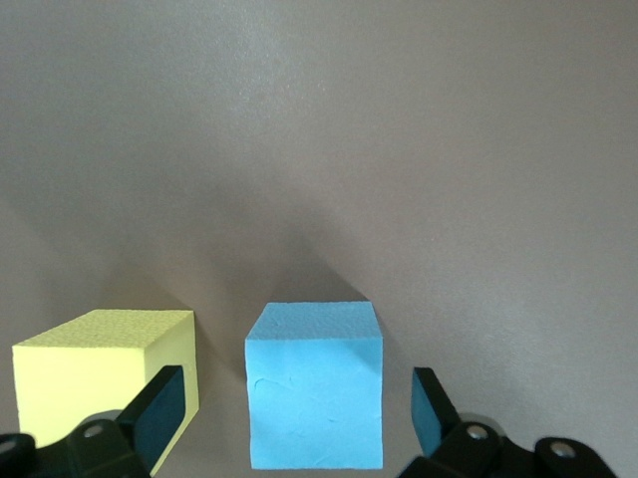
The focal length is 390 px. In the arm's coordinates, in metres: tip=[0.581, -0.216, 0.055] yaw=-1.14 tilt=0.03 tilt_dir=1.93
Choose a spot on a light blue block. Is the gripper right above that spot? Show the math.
Light blue block: at (315, 393)
Spot straight below the gripper: (298, 386)
Offset right in the picture ≈ 0.007 m
Offset up in the picture ≈ -0.003 m
Picture right, in the arm's axes = (cos(yaw), sin(yaw)) = (cos(-1.14), sin(-1.14)) = (0.418, -0.909)
Picture up, in the arm's axes = (-sin(yaw), cos(yaw)) = (0.909, 0.418)
Move = offset right × picture right + offset up × picture up = 0.007 × (0.418, -0.909) + (-0.003) × (0.909, 0.418) = (0.000, -0.008) m
Goal = tip + move = (0.581, -0.216) + (0.000, -0.008) = (0.581, -0.224) m
Length of the move = √(0.000² + (-0.008)²) = 0.008 m
Lined up (within 0.02 m)? 0.008 < 0.02, so yes
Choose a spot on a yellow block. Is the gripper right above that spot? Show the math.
Yellow block: at (90, 372)
Spot straight below the gripper: (298, 386)
Offset right in the picture ≈ -0.092 m
Offset up in the picture ≈ 0.007 m
Picture right, in the arm's axes = (cos(yaw), sin(yaw)) = (cos(-1.14), sin(-1.14)) = (0.418, -0.909)
Picture up, in the arm's axes = (-sin(yaw), cos(yaw)) = (0.909, 0.418)
Move = offset right × picture right + offset up × picture up = -0.092 × (0.418, -0.909) + 0.007 × (0.909, 0.418) = (-0.032, 0.087) m
Goal = tip + move = (0.581, -0.216) + (-0.032, 0.087) = (0.549, -0.129) m
Length of the move = √((-0.032)² + 0.087²) = 0.093 m
Lined up (within 0.02 m)? 0.093 ≥ 0.02, so no
